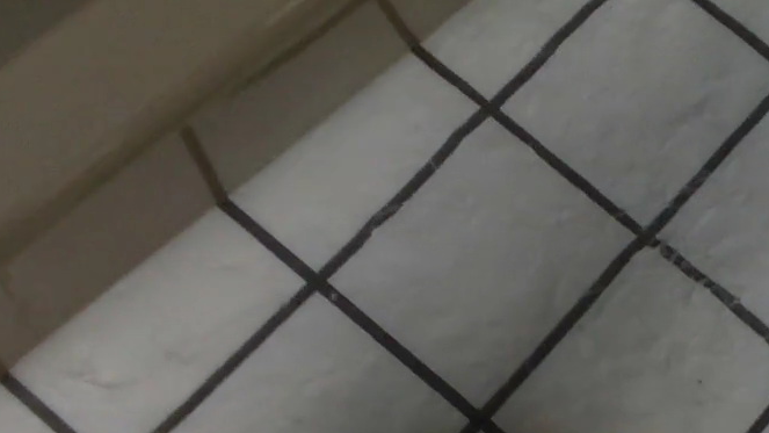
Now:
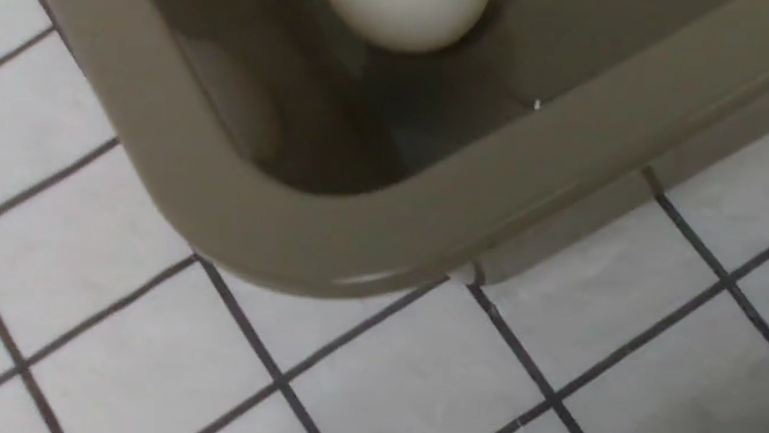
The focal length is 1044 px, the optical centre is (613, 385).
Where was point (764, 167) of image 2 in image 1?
[145, 311]
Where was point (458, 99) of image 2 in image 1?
out of view
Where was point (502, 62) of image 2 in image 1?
out of view
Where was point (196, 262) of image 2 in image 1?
out of view
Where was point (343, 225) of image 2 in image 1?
out of view
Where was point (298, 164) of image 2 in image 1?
out of view
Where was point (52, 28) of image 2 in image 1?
out of view
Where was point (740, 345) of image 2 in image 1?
out of view
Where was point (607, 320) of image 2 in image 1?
out of view
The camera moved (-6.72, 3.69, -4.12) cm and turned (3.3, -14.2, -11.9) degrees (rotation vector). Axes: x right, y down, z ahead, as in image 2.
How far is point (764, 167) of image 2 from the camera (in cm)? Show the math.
In image 1: (145, 311)
Lens distortion: small
Corrected for the turn = (145, 311) rotated by (-3.3, 14.2, 11.9) degrees = (446, 312)
Shift in x = 446 - 764 = -318 px
Pixels from centre = 446 - 613 = -167 px
Depth = (focal length · move right - pixels from centre · move ahead) / shift = (1044 · (-6.72) - (-167) · (-4.12)) / (-318) = (-7015.68 - 688.04) / (-318) = -7703.72 / (-318) = 24.2 cm
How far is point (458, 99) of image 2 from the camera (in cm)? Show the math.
In image 1: out of view, so can't triangulate
Depth by eye ≈ 25.0 cm
